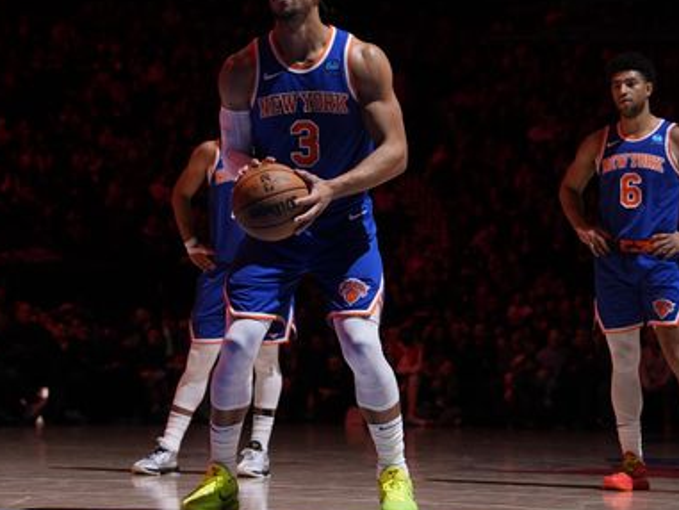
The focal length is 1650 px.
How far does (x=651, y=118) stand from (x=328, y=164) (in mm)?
3326

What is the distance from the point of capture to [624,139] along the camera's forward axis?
962 centimetres

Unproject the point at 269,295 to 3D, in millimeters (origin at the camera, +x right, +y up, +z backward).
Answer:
(-287, -165, -6803)

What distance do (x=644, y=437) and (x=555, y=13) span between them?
14217 mm

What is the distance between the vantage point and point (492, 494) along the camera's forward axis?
8608mm

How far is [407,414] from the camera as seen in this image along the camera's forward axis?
2086 cm

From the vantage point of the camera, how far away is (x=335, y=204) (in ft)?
22.3

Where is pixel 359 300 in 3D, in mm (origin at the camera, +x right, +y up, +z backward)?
(79, -186, -6776)

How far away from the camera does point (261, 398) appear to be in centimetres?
1005

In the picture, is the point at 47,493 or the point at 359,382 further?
the point at 47,493

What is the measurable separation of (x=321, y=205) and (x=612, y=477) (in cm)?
347

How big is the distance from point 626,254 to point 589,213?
1682 centimetres

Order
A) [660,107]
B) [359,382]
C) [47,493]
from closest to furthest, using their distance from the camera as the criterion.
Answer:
[359,382] → [47,493] → [660,107]

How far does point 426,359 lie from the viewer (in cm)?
2131

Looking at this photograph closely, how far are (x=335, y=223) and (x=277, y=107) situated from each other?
556mm

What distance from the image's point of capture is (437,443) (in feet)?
50.7

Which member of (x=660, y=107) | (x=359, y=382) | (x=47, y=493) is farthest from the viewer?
(x=660, y=107)

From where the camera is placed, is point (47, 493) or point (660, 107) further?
point (660, 107)

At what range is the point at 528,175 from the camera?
2521cm

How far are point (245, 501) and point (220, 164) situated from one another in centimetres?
281

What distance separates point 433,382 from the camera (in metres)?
20.8

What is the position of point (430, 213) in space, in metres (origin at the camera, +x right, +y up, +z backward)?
(1.36, 0.63, -25.01)
